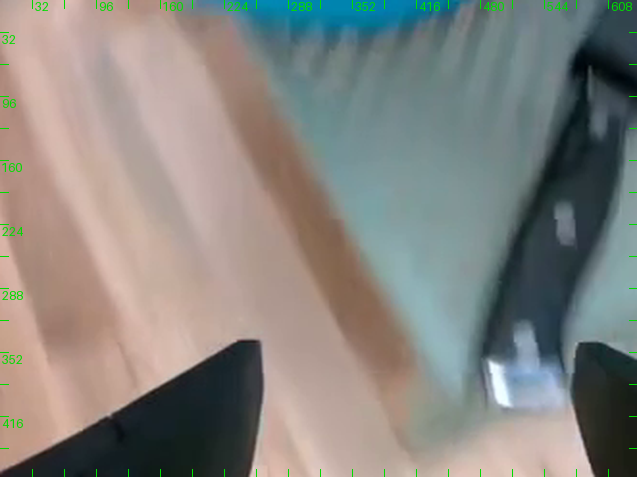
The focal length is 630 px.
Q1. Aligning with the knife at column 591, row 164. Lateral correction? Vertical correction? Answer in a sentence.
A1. Centering the claw on the knife at column 591, row 164 means moving it 5.5 centimeters right and 1.9 centimeters up.

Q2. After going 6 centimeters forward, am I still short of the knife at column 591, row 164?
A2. Yep.

